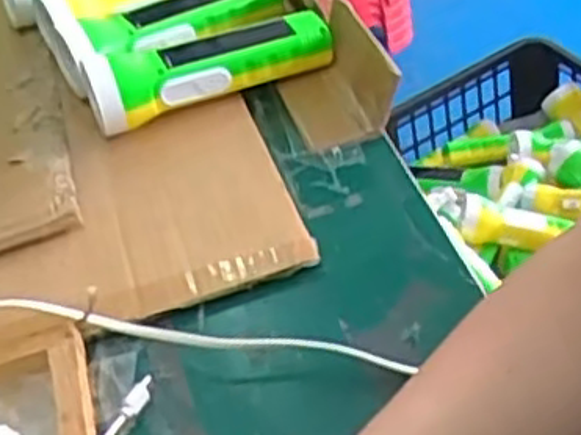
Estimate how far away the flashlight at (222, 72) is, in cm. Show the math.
Opposite edges: (89, 102), (329, 27)
Actual span ≈ 17.2 cm
Apparent span = √((329 - 89)² + (102 - 27)²) = 251 px
Focal length ≈ 920 px
Depth = focal length × actual span / apparent span = 920 × 17.2 / 251 = 63.0 cm
